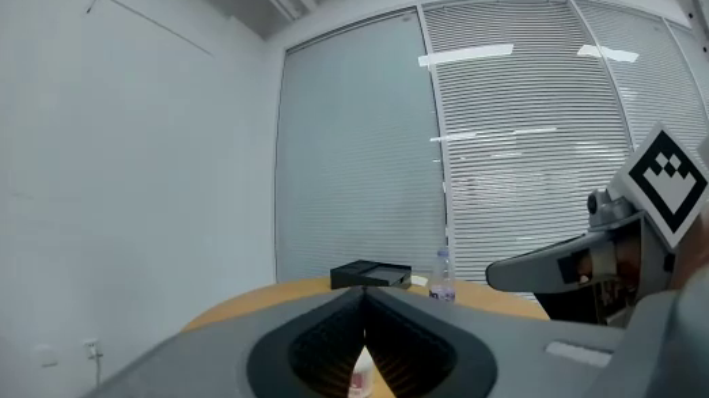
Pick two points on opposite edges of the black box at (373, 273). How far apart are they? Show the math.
True span ≈ 31.1 cm
Endpoints: (330, 274), (410, 273)
Apparent span = √((410 − 330)² + (274 − 273)²) = 80 px
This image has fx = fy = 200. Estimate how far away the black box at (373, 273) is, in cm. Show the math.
Distance = focal length × true span / apparent span = 200 × 31.1 / 80 = 77.8 cm
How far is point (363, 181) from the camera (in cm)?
113.0
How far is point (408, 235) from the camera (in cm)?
101.3
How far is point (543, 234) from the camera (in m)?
0.765
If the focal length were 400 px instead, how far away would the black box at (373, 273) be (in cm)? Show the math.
Distance = focal length × true span / apparent span = 400 × 31.1 / 80 = 155.5 cm
